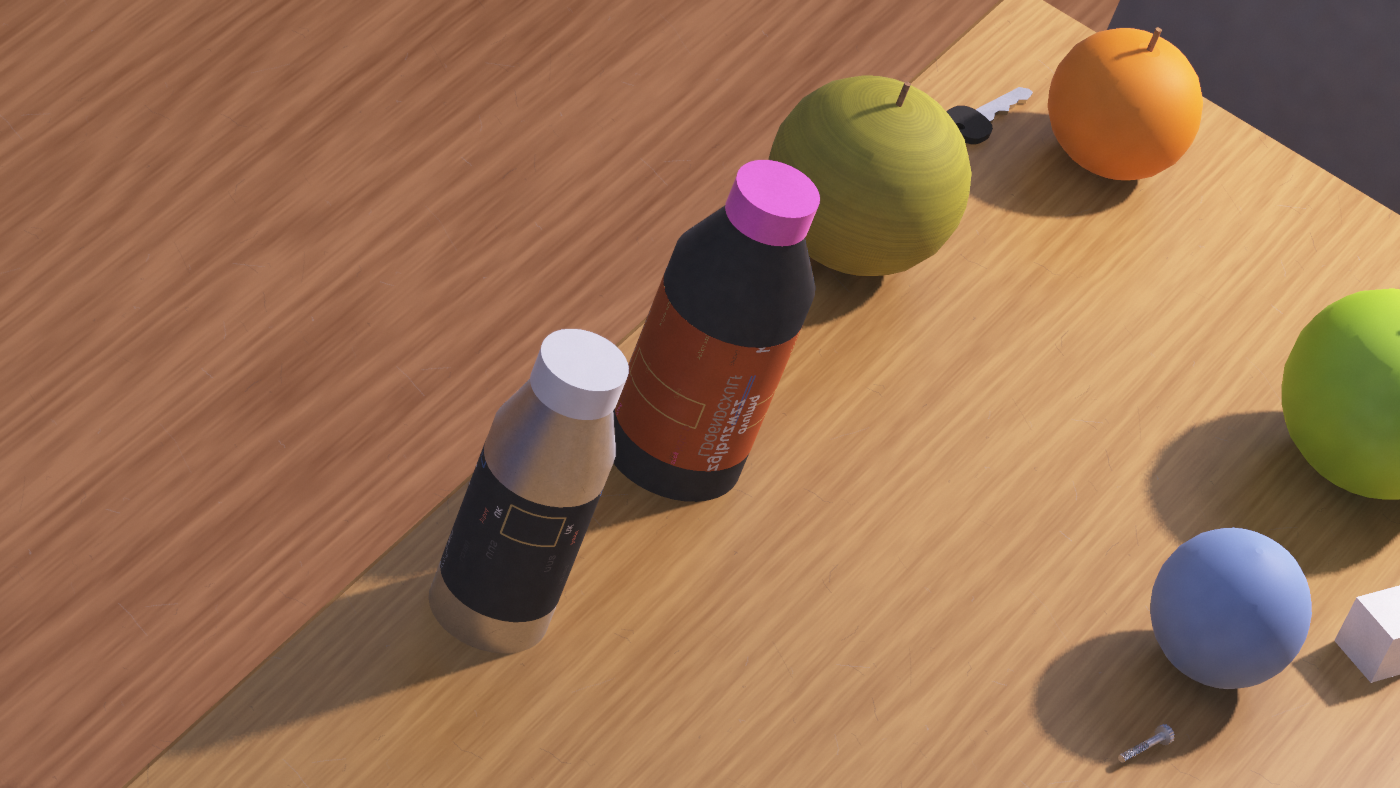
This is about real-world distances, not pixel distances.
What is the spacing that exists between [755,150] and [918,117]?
1.343 m

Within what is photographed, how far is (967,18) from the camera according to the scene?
3655 millimetres

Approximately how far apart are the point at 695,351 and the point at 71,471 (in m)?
1.132

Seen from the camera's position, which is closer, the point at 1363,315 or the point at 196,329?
the point at 1363,315

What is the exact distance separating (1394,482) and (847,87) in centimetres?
24.8

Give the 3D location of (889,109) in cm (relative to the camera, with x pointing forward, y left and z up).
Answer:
(214.0, -7.0, 10.5)

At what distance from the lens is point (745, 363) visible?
79.07 inches

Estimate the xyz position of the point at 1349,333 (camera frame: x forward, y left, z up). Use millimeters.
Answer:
(2132, -238, 22)

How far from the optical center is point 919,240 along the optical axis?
2143 millimetres

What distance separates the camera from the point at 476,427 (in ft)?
10.550

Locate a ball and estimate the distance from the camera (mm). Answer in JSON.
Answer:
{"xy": [1230, 608], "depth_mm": 2023}

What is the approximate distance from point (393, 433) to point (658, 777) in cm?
126.6

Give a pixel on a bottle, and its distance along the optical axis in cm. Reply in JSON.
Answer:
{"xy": [718, 338], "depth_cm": 200.1}

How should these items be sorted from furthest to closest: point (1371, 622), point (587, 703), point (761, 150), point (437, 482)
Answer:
point (761, 150) > point (437, 482) > point (1371, 622) > point (587, 703)

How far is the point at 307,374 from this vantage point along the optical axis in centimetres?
320.6

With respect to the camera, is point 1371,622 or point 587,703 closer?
point 587,703

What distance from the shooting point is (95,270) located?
3.217 metres

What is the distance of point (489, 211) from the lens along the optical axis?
336.3cm

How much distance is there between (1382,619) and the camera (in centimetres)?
208.2
